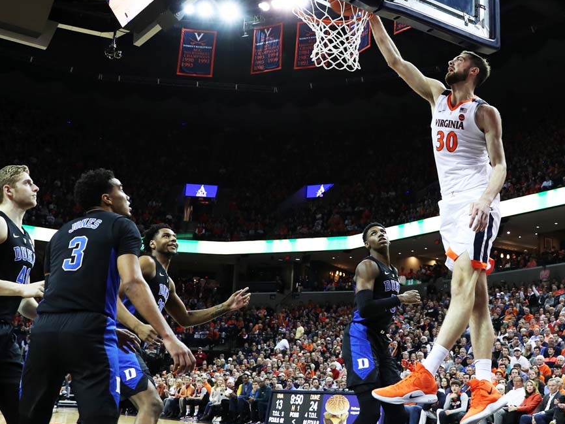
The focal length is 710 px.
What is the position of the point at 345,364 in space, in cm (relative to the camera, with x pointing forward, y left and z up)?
(568, -51, -123)

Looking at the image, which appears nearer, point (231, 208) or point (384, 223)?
point (384, 223)

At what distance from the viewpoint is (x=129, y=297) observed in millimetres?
3340

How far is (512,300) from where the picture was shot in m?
20.1

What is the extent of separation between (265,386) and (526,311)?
7.04 meters

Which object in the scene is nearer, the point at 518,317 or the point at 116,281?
the point at 116,281

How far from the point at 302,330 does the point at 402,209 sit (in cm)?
753

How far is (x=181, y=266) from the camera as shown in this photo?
3599 centimetres

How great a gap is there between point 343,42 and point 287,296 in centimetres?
2467

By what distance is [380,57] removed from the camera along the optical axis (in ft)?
91.5

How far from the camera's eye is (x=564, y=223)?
86.5 feet

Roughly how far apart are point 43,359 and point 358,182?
96.9 ft

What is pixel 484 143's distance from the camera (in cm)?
427

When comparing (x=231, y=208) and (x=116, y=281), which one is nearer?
(x=116, y=281)

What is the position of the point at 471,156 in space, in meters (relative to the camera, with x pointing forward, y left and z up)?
(4.25, -1.15, 0.34)

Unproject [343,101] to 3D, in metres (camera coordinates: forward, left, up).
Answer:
(32.09, -2.80, 5.03)

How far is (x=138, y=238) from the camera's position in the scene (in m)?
3.56

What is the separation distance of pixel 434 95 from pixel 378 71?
82.4 feet

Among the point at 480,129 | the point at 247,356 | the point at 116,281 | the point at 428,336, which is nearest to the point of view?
the point at 116,281

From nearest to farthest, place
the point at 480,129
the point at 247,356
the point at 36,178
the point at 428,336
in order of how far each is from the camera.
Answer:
1. the point at 480,129
2. the point at 428,336
3. the point at 247,356
4. the point at 36,178

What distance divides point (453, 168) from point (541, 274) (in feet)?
67.1

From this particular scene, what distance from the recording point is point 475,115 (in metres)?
4.14

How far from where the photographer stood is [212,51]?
81.6 feet
